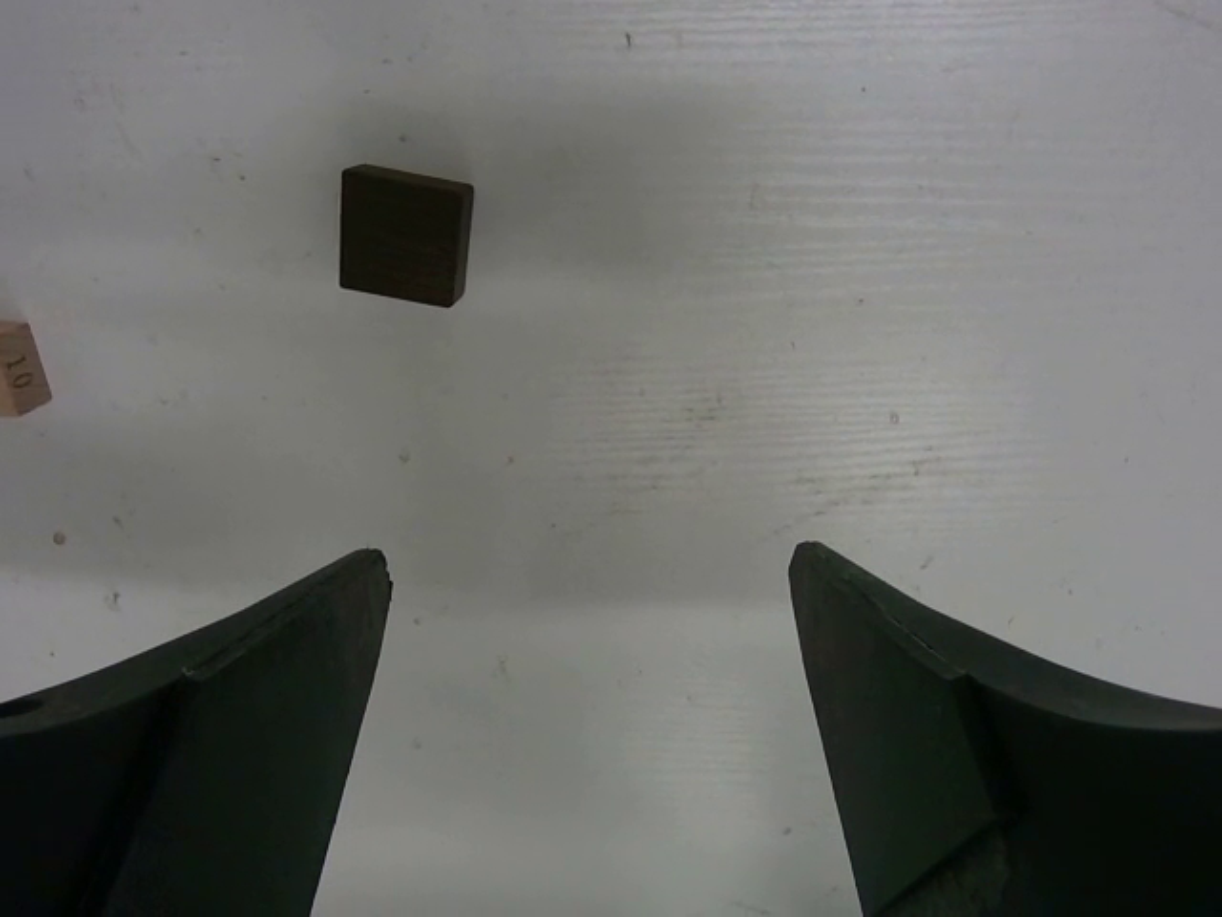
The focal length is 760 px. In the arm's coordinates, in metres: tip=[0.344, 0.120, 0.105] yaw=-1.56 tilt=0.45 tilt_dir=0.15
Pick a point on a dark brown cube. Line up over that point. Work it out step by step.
Dark brown cube: at (405, 224)
Where the gripper would land: (614, 419)
Error right in the image ≈ -0.049 m
Error up in the image ≈ 0.057 m
Image right, in the arm's axes = (cos(yaw), sin(yaw)) = (cos(-1.56), sin(-1.56)) = (0.011, -1.000)
Image up, in the arm's axes = (-sin(yaw), cos(yaw)) = (1.000, 0.011)
Move = error right × image right + error up × image up = -0.049 × (0.011, -1.000) + 0.057 × (1.000, 0.011) = (0.056, 0.050) m
Goal = tip + move = (0.344, 0.120) + (0.056, 0.050) = (0.400, 0.170) m
Length of the move = √(0.056² + 0.050²) = 0.075 m
Lined up before the move (within 0.02 m)? 0.075 ≥ 0.02, so no
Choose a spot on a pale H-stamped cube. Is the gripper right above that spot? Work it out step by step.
Pale H-stamped cube: at (23, 381)
Where the gripper would land: (614, 419)
Error right in the image ≈ -0.172 m
Error up in the image ≈ 0.014 m
Image right, in the arm's axes = (cos(yaw), sin(yaw)) = (cos(-1.56), sin(-1.56)) = (0.011, -1.000)
Image up, in the arm's axes = (-sin(yaw), cos(yaw)) = (1.000, 0.011)
Move = error right × image right + error up × image up = -0.172 × (0.011, -1.000) + 0.014 × (1.000, 0.011) = (0.012, 0.172) m
Goal = tip + move = (0.344, 0.120) + (0.012, 0.172) = (0.356, 0.292) m
Length of the move = √(0.012² + 0.172²) = 0.172 m
Lined up (within 0.02 m)? 0.172 ≥ 0.02, so no
